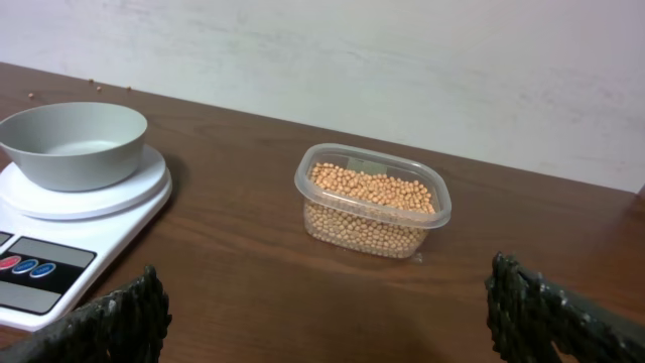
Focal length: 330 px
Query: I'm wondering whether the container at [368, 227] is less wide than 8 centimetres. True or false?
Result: False.
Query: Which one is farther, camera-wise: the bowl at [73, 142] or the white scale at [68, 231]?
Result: The bowl.
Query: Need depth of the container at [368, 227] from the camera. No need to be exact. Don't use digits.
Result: Thirty-two centimetres.
